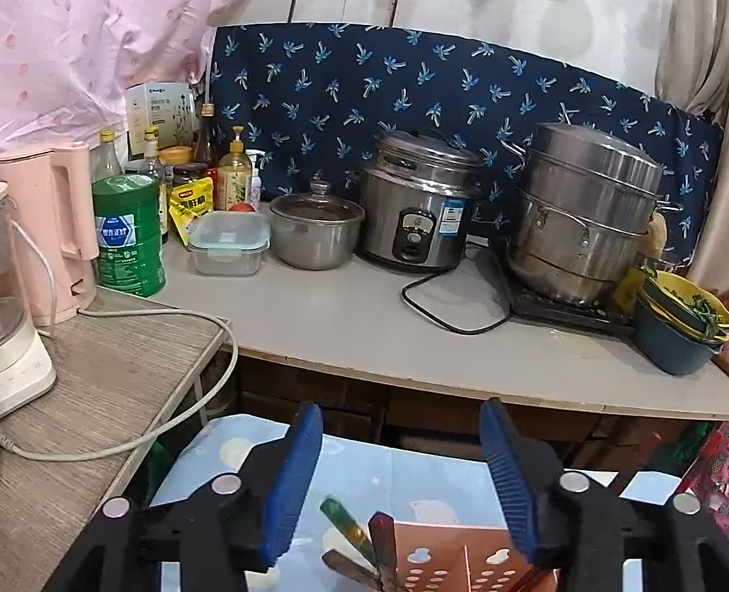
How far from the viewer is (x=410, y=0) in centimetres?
84.4

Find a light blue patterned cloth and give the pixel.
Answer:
(219, 465)

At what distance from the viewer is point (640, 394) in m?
0.533

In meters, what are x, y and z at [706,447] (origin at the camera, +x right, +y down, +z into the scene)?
(0.235, 0.106, 0.181)

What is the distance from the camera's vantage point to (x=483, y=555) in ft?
0.739

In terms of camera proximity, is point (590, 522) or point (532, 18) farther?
point (532, 18)

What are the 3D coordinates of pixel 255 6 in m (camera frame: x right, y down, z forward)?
(-0.336, -0.831, 0.884)

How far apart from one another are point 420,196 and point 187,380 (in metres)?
0.514

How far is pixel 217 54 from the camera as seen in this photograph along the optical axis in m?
0.881

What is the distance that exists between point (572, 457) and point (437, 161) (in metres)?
0.696

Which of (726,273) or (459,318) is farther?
(726,273)

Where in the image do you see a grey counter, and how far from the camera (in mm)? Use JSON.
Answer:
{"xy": [371, 329], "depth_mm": 607}

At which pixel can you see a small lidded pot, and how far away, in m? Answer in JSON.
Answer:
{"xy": [314, 227], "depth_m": 0.712}

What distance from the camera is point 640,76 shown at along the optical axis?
2.690 feet

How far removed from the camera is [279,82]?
91.1 centimetres

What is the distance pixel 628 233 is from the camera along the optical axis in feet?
1.941

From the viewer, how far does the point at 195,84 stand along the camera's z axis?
91.4 centimetres

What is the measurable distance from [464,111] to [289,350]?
71.4 centimetres

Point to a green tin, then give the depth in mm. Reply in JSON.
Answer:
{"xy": [128, 234], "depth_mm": 515}

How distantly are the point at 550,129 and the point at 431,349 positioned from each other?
0.451 m

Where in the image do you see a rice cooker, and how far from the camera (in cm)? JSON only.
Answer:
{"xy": [416, 208], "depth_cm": 72.4}

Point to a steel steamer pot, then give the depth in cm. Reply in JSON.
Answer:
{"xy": [583, 215], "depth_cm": 59.5}

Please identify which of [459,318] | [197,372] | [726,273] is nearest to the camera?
[197,372]
